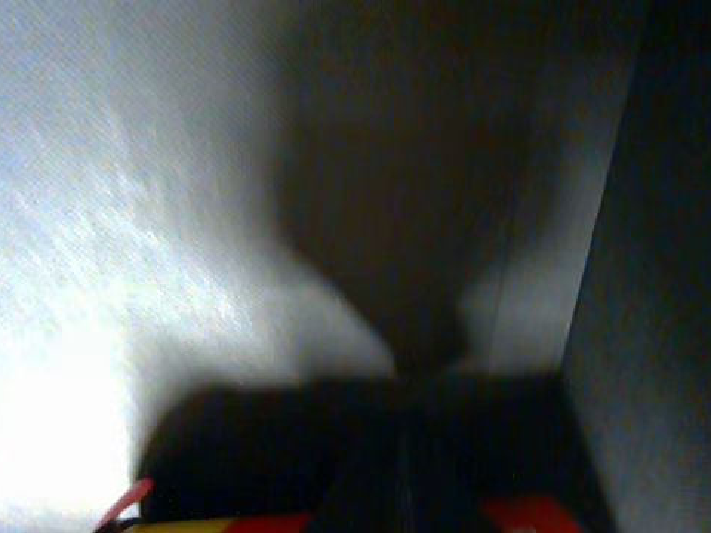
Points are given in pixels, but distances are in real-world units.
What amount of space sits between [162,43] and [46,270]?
4.8cm

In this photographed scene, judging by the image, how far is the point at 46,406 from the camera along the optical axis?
0.352 feet

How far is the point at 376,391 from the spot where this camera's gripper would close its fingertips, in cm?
1.7

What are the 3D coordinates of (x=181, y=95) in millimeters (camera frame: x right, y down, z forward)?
(-30, -30, 85)

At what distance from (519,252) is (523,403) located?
0.135 ft

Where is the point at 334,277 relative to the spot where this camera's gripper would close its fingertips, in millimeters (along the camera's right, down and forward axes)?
(-11, -32, 3)

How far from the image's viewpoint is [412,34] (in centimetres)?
8.2

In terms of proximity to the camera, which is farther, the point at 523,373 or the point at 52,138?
the point at 523,373

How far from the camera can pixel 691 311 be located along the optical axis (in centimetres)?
7.3

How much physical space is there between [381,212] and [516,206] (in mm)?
28

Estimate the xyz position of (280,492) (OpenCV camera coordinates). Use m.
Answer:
(-0.018, 0.056, 0.121)

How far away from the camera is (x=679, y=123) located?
0.247ft

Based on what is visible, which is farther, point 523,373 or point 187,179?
point 523,373

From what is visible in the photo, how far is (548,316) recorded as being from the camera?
10.7 cm

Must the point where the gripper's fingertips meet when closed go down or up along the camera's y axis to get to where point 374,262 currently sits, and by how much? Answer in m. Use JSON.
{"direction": "up", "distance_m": 0.035}

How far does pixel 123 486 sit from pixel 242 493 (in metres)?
0.03

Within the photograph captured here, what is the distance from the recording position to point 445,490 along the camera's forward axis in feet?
0.20

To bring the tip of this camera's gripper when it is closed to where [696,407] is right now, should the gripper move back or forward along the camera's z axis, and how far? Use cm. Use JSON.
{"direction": "back", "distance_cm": 2.3}

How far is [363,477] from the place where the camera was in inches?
2.55

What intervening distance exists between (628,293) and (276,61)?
0.253ft

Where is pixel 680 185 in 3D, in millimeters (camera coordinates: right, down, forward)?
(54, -13, 75)

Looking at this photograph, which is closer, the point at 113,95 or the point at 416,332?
the point at 113,95

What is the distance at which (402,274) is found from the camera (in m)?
0.10

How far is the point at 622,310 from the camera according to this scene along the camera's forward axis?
0.09m

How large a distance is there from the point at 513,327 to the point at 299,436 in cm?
5.6
